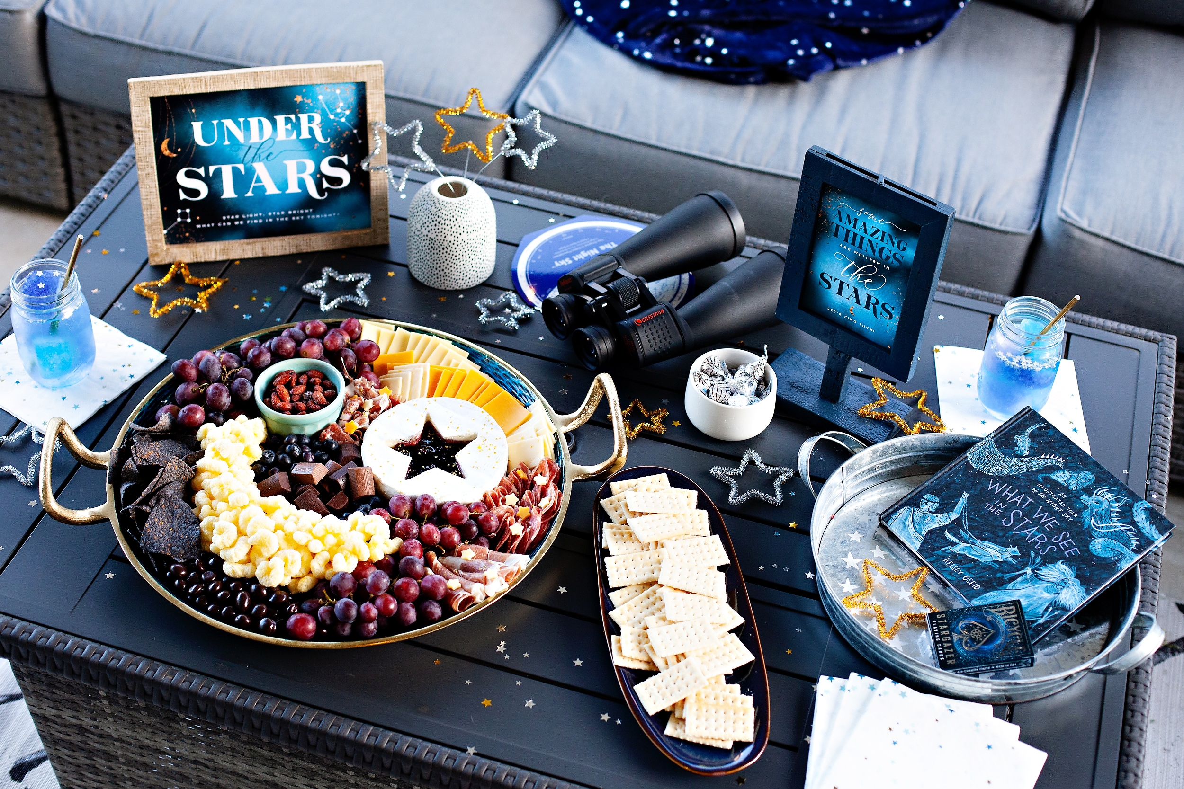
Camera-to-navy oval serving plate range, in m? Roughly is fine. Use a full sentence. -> The estimated depth of the navy oval serving plate from the camera is 1.3 m.
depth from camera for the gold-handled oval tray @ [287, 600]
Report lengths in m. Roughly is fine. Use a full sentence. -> The z-distance from the camera to the gold-handled oval tray @ [287, 600] is 1.3 m.
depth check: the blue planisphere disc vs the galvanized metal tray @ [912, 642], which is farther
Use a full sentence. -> Of the two, the blue planisphere disc and the galvanized metal tray @ [912, 642], the farther is the blue planisphere disc.
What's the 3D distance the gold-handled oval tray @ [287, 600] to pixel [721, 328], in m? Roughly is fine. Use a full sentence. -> The gold-handled oval tray @ [287, 600] and pixel [721, 328] sit about 0.6 m from each other.
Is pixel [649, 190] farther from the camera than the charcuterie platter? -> Yes.
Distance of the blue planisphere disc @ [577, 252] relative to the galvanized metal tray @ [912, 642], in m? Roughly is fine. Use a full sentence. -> Going straight from the galvanized metal tray @ [912, 642] to the blue planisphere disc @ [577, 252] covers 0.6 m.
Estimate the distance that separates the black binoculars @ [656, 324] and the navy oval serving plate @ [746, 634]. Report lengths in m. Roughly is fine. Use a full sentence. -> The navy oval serving plate @ [746, 634] lies at a distance from the black binoculars @ [656, 324] of about 0.4 m.
